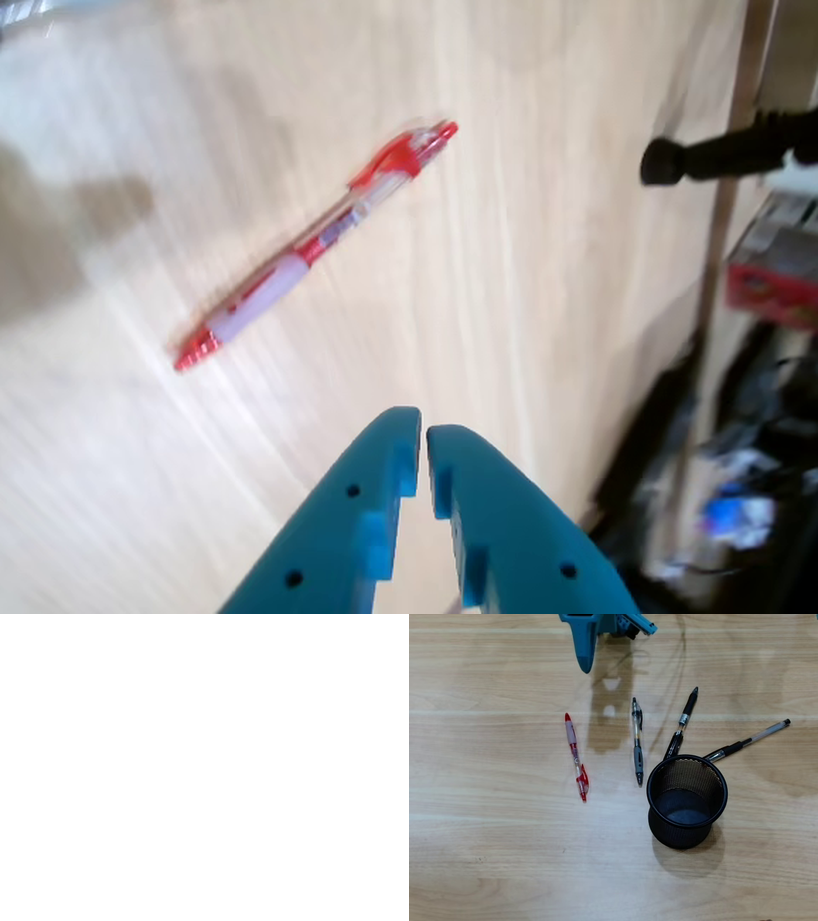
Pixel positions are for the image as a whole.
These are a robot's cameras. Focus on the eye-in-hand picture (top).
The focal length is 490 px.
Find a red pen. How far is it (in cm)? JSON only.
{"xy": [313, 239], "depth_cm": 19.2}
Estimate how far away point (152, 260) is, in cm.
16.2
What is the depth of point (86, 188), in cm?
14.3
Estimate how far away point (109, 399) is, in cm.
16.8
